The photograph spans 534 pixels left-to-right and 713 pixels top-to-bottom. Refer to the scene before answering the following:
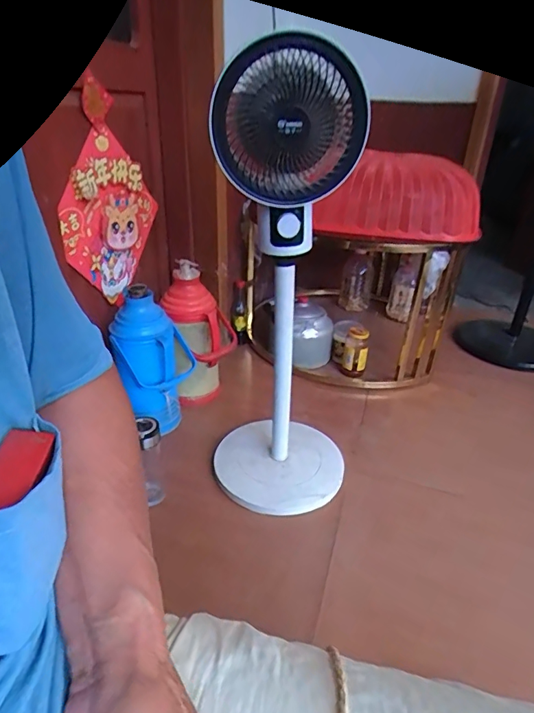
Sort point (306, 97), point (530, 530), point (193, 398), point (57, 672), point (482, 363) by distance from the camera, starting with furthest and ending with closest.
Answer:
point (482, 363) → point (193, 398) → point (530, 530) → point (306, 97) → point (57, 672)

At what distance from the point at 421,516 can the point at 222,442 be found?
48.5 centimetres

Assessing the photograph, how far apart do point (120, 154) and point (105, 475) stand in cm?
92.8

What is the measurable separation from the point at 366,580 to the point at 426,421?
49.0cm

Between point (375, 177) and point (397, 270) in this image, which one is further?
point (397, 270)

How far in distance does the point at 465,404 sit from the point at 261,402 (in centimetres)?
58.3

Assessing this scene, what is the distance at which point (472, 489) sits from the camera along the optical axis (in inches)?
41.84

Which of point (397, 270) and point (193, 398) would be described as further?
point (397, 270)

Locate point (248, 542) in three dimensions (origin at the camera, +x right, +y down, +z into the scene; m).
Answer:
(-0.040, 0.390, 0.959)

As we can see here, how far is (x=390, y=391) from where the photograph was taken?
4.493 feet

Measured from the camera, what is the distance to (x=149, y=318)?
105.7 cm

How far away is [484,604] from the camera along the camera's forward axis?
31.69 inches

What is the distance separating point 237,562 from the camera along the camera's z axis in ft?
3.117

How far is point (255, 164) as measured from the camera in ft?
2.211

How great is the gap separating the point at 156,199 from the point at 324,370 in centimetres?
71.1

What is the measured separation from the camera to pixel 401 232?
3.785 ft

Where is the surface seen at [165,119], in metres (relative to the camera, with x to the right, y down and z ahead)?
(-0.258, -0.598, 1.155)

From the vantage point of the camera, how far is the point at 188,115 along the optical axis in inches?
45.62

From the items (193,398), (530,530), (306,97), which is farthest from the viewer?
(193,398)

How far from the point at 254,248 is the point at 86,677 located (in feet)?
4.551

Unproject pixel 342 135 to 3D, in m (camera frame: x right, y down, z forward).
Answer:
(0.113, -0.333, 0.690)

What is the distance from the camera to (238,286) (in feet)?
4.889

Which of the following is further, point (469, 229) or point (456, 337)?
point (456, 337)
